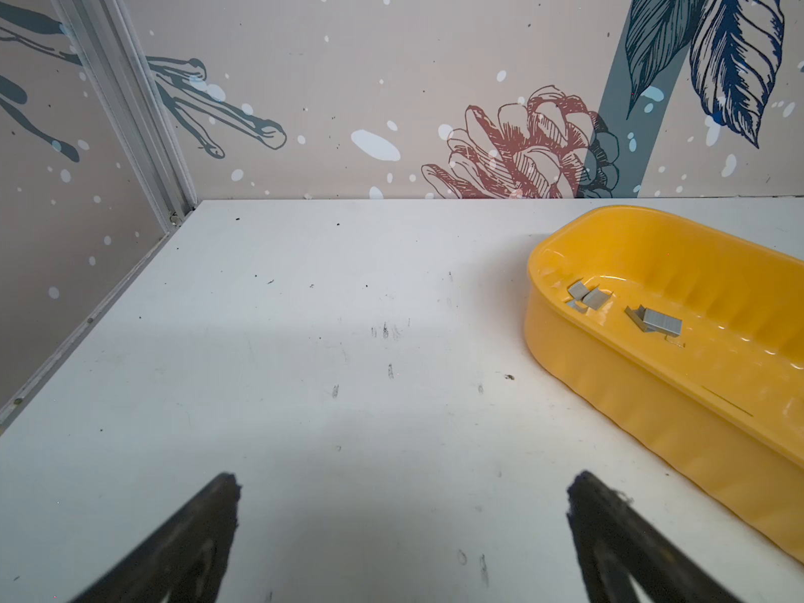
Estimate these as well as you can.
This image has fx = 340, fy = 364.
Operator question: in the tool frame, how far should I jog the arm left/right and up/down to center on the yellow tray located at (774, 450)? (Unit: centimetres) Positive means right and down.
(+15.2, +2.7)
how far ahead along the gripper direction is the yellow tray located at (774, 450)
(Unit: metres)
0.033
